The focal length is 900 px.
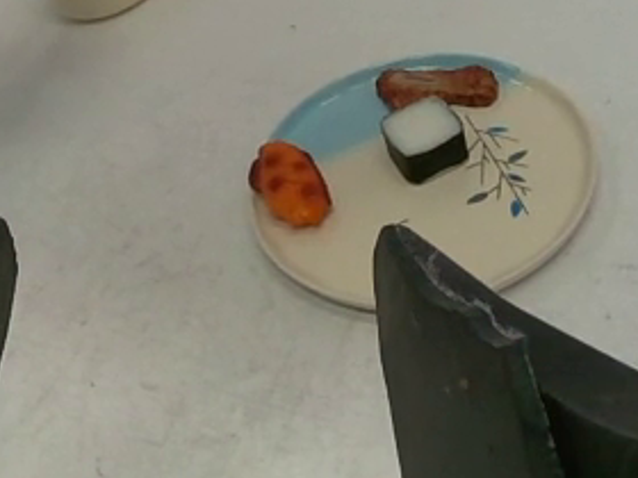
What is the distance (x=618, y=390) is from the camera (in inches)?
3.39

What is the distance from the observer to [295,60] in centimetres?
67.0

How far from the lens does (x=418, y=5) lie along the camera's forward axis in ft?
2.232

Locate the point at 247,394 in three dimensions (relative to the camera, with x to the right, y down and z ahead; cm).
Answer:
(-3.9, 8.3, 48.9)

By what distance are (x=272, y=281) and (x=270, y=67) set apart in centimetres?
20.6

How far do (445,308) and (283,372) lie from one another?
39.0 centimetres

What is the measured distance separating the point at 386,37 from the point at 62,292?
0.298 meters

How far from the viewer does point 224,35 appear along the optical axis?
713 mm

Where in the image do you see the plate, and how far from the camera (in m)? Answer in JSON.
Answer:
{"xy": [479, 249], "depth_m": 0.506}

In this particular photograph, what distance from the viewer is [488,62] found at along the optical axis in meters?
0.603

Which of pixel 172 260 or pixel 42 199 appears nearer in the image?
pixel 172 260

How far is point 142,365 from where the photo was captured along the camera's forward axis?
517mm

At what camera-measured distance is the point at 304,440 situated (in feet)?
1.521

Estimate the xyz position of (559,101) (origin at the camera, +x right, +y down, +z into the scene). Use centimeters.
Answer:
(14.8, -8.6, 56.5)

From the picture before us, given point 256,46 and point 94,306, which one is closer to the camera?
point 94,306

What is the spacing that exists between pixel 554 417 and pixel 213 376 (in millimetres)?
435

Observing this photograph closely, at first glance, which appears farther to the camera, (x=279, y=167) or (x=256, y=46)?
(x=256, y=46)

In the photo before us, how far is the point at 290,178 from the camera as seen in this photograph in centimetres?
54.6
